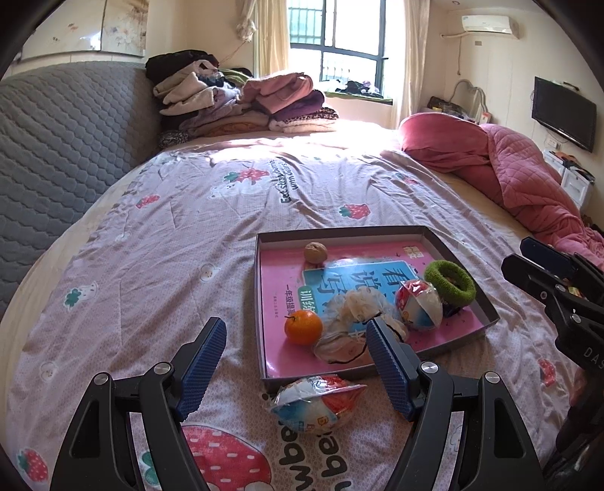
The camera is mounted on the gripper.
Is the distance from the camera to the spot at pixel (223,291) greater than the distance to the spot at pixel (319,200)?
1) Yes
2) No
2) No
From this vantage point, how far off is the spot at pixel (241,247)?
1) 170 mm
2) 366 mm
2) 366 mm
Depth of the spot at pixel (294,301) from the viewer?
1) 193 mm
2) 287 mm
2) 287 mm
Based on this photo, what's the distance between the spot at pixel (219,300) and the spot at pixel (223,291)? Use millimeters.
16 mm
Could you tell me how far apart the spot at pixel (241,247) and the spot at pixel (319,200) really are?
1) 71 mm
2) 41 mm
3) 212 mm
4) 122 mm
3) 212 mm
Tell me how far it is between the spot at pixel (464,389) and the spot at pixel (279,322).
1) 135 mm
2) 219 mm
2) 219 mm
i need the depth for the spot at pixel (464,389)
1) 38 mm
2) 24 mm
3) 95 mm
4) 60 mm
4) 60 mm
